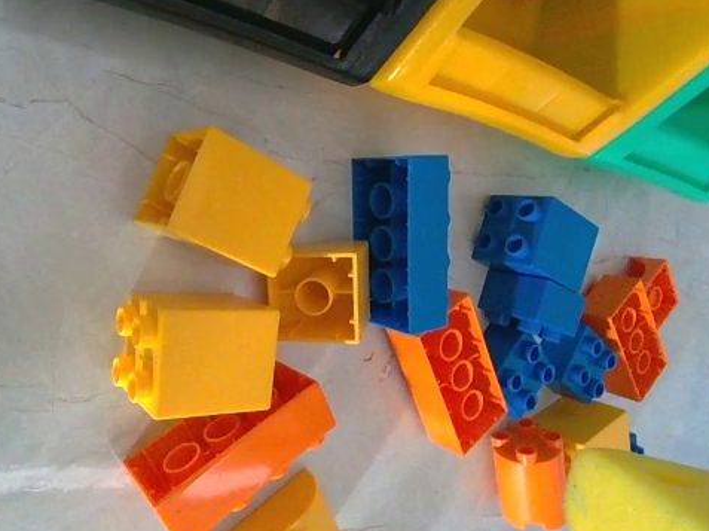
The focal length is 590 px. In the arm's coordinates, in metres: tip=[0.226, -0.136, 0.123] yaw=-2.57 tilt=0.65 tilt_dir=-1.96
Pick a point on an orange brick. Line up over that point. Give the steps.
Orange brick: pixel (446, 362)
Going straight down, the gripper lands at: (88, 345)
Error right in the image ~ 0.139 m
Error up in the image ~ -0.022 m
Image right, in the arm's axes = (cos(yaw), sin(yaw)) = (cos(-2.57), sin(-2.57)) = (-0.841, -0.541)
Image up, in the arm's axes = (-sin(yaw), cos(yaw)) = (0.541, -0.841)
Move = error right * image right + error up * image up = 0.139 * (-0.841, -0.541) + (-0.022) * (0.541, -0.841) = (-0.129, -0.057) m
Target = tip + move = (0.226, -0.136) + (-0.129, -0.057) = (0.097, -0.193) m
Length of the move = sqrt((-0.129)**2 + (-0.057)**2) = 0.141 m
Lined up to begin with (within 0.02 m)? 0.141 >= 0.02, so no
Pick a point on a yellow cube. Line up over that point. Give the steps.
Yellow cube: pixel (219, 195)
Going straight down, the gripper lands at: (88, 345)
Error right in the image ~ 0.029 m
Error up in the image ~ 0.045 m
Image right, in the arm's axes = (cos(yaw), sin(yaw)) = (cos(-2.57), sin(-2.57)) = (-0.841, -0.541)
Image up, in the arm's axes = (-sin(yaw), cos(yaw)) = (0.541, -0.841)
Move = error right * image right + error up * image up = 0.029 * (-0.841, -0.541) + 0.045 * (0.541, -0.841) = (0.000, -0.054) m
Target = tip + move = (0.226, -0.136) + (0.000, -0.054) = (0.226, -0.190) m
Length of the move = sqrt(0.000**2 + (-0.054)**2) = 0.054 m
Lined up to begin with (within 0.02 m)? 0.054 >= 0.02, so no
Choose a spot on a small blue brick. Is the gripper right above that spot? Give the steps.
Small blue brick: pixel (400, 192)
Going straight down, the gripper lands at: (88, 345)
Error right in the image ~ 0.105 m
Error up in the image ~ 0.047 m
Image right, in the arm's axes = (cos(yaw), sin(yaw)) = (cos(-2.57), sin(-2.57)) = (-0.841, -0.541)
Image up, in the arm's axes = (-sin(yaw), cos(yaw)) = (0.541, -0.841)
Move = error right * image right + error up * image up = 0.105 * (-0.841, -0.541) + 0.047 * (0.541, -0.841) = (-0.063, -0.096) m
Target = tip + move = (0.226, -0.136) + (-0.063, -0.096) = (0.163, -0.232) m
Length of the move = sqrt((-0.063)**2 + (-0.096)**2) = 0.115 m
Lined up (within 0.02 m)? 0.115 >= 0.02, so no
